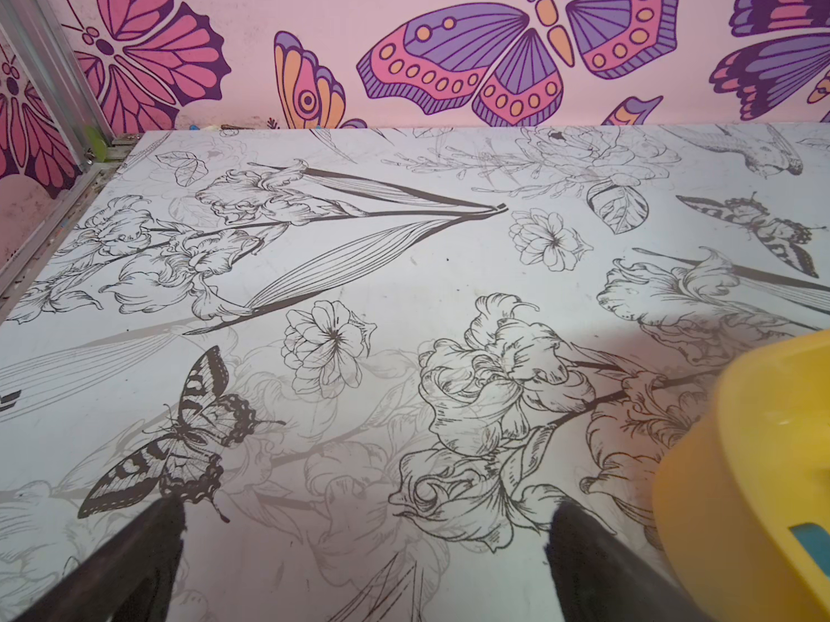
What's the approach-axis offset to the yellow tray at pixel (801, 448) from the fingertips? The yellow tray at pixel (801, 448) is 66 millimetres ahead.
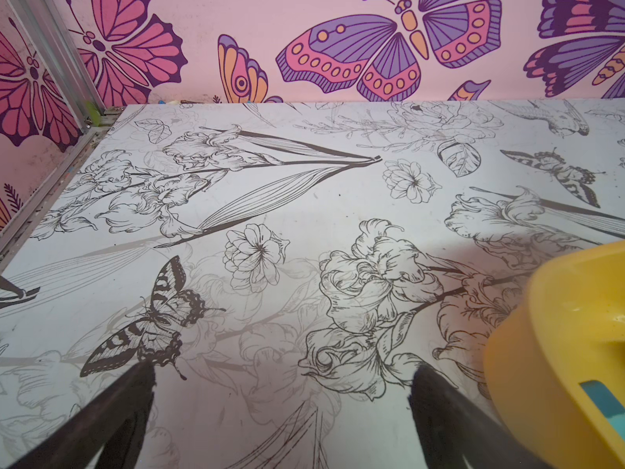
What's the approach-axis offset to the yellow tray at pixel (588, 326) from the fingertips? The yellow tray at pixel (588, 326) is 66 millimetres ahead.
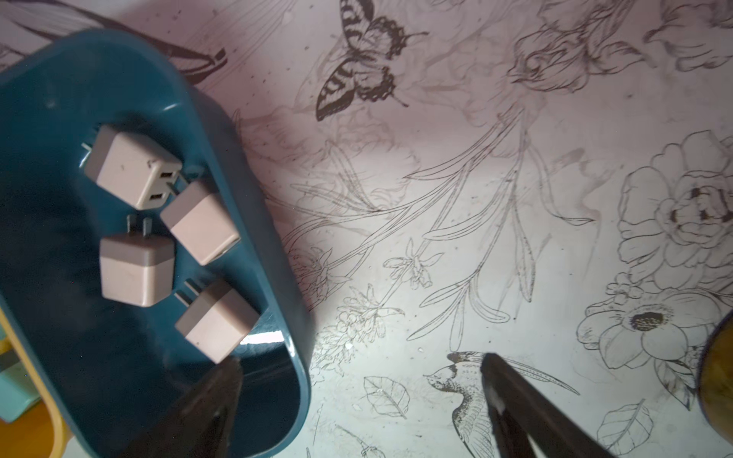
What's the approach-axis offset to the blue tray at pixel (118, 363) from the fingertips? The blue tray at pixel (118, 363) is 73 millimetres ahead.
